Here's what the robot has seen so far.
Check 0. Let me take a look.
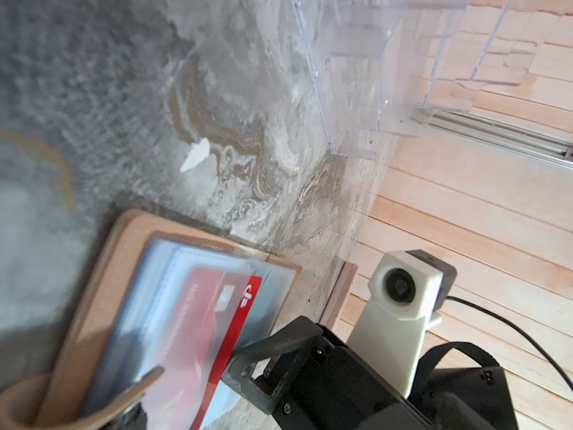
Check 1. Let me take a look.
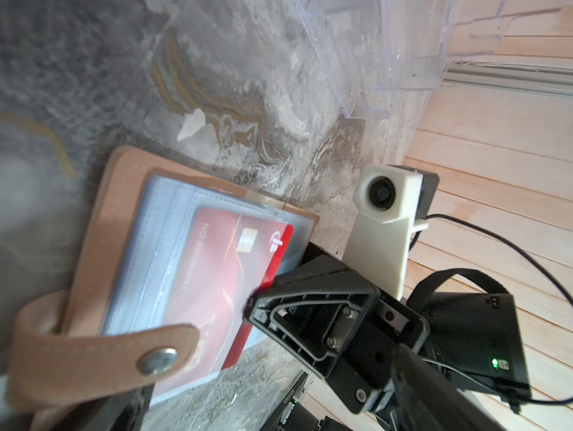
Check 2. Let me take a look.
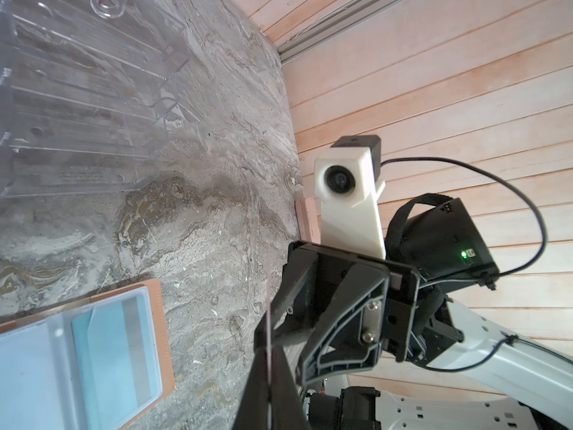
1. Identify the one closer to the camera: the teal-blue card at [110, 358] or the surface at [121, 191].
The teal-blue card at [110, 358].
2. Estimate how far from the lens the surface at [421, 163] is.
63.9 cm.
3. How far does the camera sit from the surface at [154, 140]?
25.7 cm.
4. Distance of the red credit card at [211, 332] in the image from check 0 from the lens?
11.7 cm.
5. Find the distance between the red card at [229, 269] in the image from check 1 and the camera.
10.7 cm.
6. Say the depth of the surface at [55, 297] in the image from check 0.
6.5 cm.
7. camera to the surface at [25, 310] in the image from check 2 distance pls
14.7 cm.
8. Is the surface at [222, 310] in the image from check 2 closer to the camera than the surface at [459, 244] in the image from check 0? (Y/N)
Y.
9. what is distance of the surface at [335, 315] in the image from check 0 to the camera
56.9 cm.
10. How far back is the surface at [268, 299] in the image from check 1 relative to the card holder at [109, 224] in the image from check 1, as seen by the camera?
6.5 cm.
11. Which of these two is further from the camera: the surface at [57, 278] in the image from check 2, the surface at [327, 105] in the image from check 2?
The surface at [327, 105] in the image from check 2.
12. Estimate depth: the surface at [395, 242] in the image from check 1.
16.6 cm.
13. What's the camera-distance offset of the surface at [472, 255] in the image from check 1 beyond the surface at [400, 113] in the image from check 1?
24.8 cm.
